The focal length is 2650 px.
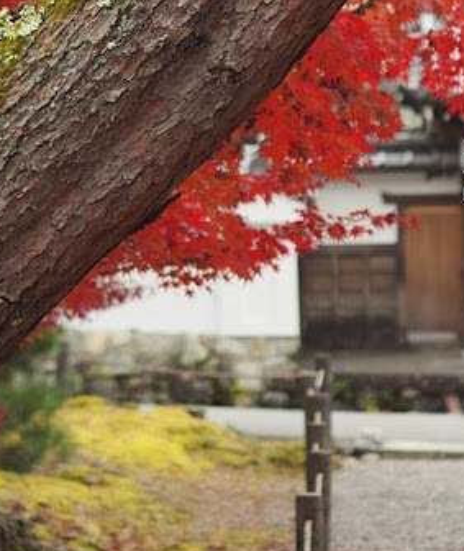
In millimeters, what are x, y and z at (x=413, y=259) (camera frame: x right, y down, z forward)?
(2459, -210, 35768)

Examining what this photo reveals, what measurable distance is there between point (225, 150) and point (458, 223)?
909 inches

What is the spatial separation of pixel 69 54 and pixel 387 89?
26.4 metres

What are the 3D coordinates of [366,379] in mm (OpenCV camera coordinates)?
(1659, 1284, 32701)

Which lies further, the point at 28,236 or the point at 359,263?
the point at 359,263

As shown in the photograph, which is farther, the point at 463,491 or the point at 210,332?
the point at 210,332

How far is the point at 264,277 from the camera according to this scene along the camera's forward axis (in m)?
34.9

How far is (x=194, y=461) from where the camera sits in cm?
2619

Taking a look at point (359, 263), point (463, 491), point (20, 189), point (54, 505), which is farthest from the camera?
point (359, 263)

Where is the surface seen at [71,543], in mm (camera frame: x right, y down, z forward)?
(-1084, 1809, 17979)

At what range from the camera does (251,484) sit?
2488 centimetres

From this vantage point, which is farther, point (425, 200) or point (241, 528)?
point (425, 200)

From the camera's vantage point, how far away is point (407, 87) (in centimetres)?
3191

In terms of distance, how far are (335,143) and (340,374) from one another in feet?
65.8

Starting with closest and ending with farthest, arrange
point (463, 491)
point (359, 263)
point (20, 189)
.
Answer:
point (20, 189), point (463, 491), point (359, 263)

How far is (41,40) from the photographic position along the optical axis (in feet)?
23.5

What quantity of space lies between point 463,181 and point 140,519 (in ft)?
44.6

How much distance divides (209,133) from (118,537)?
12.4m

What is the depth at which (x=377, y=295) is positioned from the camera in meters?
34.6

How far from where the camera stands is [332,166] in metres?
13.0

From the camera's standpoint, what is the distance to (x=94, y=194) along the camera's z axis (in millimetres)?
7075

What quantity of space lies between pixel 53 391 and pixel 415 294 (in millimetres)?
13357

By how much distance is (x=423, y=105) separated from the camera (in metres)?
31.6
